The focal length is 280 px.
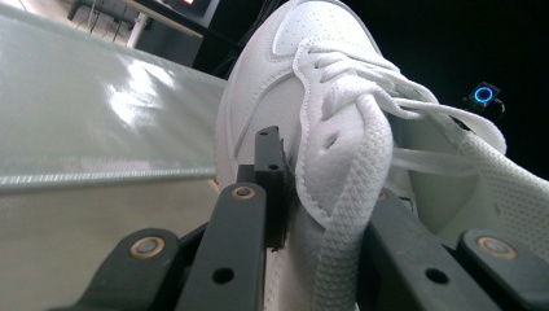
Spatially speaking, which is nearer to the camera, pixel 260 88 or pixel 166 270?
pixel 166 270

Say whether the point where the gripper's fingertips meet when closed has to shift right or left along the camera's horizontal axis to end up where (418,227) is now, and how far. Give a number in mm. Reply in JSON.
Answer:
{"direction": "right", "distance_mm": 24}

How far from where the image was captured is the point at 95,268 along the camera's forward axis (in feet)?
1.04

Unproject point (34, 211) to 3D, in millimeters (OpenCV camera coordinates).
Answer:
(-283, 66, 328)

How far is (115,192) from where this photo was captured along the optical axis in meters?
0.42

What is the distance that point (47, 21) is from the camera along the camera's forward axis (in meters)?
0.29

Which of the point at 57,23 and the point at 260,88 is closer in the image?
the point at 260,88

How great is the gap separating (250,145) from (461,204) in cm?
9.3

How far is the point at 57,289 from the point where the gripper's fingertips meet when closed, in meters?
0.31

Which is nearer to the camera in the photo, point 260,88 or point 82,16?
point 260,88

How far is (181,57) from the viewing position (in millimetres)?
1612

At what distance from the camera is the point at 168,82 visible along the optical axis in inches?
15.86

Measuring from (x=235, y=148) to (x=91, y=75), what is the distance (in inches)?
10.19

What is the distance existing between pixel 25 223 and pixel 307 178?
1.230 ft

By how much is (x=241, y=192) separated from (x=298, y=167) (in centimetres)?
2.1

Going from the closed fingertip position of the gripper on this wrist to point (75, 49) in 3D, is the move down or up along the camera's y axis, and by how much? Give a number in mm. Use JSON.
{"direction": "up", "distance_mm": 124}

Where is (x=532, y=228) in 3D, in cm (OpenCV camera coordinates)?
(7.7, 2.2, 8.4)

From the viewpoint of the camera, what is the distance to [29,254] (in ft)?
0.95

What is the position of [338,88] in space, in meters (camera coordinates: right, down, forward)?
(0.021, -0.022, 0.094)

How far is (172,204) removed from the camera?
47.5 centimetres

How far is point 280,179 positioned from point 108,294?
0.05 metres

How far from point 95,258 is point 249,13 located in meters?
1.47

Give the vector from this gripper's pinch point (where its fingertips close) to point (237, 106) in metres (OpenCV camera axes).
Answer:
(-0.031, -0.036, 0.050)

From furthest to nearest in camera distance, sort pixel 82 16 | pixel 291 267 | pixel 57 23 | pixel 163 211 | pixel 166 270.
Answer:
pixel 82 16
pixel 163 211
pixel 57 23
pixel 291 267
pixel 166 270

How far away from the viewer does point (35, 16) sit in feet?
0.92

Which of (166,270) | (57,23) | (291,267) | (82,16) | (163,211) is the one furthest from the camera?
(82,16)

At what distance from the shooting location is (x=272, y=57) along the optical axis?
150mm
